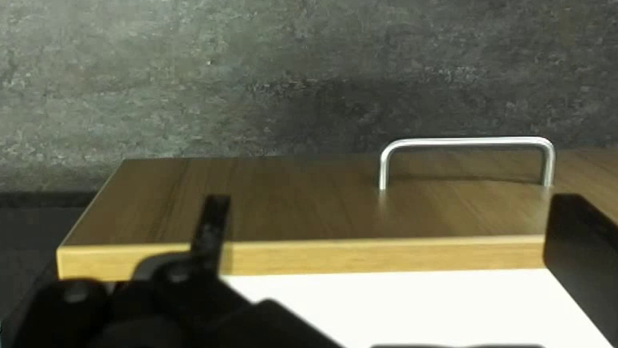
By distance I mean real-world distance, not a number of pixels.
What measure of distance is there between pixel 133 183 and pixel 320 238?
5.57 inches

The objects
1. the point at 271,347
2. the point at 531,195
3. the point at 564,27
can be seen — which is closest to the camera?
the point at 271,347

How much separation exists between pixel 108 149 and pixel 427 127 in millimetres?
631

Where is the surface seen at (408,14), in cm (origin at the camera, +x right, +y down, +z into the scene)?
(18.0, -28.9, 106.1)

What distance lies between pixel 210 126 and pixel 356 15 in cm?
35.3

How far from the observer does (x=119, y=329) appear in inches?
4.32

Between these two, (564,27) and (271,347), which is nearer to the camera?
(271,347)

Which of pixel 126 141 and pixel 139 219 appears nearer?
pixel 139 219

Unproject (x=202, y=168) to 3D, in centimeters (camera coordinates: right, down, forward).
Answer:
(-7.3, -0.4, 40.0)

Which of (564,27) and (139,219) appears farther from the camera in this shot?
(564,27)

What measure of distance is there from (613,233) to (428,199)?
21.4cm

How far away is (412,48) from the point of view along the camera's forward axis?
1078 millimetres

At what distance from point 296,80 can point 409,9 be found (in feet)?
0.794

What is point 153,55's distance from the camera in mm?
1106

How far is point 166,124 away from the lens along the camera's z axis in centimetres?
114.7

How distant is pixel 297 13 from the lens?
3.500 feet

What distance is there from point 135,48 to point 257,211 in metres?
0.869

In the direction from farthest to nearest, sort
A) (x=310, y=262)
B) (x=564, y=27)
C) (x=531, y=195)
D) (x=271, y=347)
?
(x=564, y=27)
(x=531, y=195)
(x=310, y=262)
(x=271, y=347)

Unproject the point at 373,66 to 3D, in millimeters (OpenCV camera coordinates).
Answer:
(119, -200, 1088)

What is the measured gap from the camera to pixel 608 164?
0.416 m

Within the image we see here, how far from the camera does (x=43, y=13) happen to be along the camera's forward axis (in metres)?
1.072

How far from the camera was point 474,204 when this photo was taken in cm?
34.2

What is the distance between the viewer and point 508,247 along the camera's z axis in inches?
11.83
